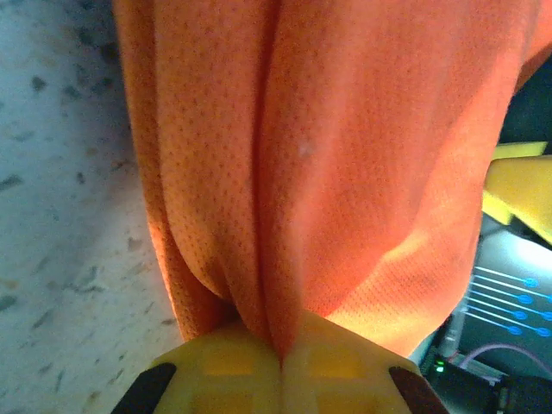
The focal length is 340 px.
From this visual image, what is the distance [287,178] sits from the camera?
0.207 feet

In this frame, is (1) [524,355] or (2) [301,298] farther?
(1) [524,355]

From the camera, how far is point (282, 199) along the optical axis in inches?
2.51

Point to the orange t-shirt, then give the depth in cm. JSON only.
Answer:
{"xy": [345, 172], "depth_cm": 7.8}

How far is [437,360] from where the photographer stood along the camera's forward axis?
0.396 m

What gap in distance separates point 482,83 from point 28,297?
0.417ft

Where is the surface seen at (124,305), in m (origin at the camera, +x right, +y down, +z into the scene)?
(-0.029, 0.019, 0.064)

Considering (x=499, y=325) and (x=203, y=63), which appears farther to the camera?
(x=499, y=325)

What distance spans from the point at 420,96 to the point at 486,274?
650 millimetres

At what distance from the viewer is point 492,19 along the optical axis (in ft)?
0.314

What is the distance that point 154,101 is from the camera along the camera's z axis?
0.054 meters

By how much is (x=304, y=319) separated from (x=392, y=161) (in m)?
0.045

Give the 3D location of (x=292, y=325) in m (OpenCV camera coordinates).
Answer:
(0.003, 0.024, 0.068)

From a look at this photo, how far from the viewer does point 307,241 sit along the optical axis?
0.249 ft

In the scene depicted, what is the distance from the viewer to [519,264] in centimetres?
57.0

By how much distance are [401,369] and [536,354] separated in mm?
715

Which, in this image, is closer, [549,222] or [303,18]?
[303,18]

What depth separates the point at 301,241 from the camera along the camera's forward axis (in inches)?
2.80
